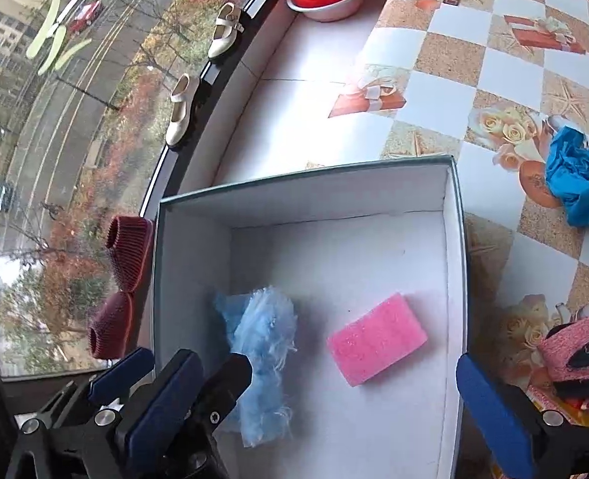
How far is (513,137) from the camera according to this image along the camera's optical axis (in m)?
0.211

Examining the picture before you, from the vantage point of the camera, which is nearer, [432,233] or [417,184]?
[417,184]

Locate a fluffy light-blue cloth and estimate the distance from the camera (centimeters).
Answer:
(266,332), 22.0 centimeters

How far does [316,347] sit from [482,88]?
284 mm

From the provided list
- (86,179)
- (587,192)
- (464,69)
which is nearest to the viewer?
(587,192)

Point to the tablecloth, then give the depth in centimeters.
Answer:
[501,46], 22.2 centimeters

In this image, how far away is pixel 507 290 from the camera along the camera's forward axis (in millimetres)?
197

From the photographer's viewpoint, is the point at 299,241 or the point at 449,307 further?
the point at 299,241

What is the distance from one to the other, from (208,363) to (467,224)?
0.247 m

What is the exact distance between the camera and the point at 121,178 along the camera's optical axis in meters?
1.116

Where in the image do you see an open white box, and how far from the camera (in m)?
[306,201], 0.220 m

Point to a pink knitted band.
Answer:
(576,357)

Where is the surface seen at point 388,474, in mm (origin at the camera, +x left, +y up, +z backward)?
(-75, -200, -199)

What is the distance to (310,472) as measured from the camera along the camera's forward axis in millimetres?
227

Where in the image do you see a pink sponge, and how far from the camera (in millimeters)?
[377, 338], 210 millimeters

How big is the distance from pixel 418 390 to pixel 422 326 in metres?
0.053

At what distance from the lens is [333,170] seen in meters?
0.168

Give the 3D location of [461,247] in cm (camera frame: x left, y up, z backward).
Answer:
(-8.0, -0.3, -13.4)

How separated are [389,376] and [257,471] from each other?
17.4 centimetres

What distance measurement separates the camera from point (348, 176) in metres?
0.172

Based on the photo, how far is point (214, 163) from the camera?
1034mm

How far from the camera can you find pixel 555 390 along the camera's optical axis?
0.502 feet
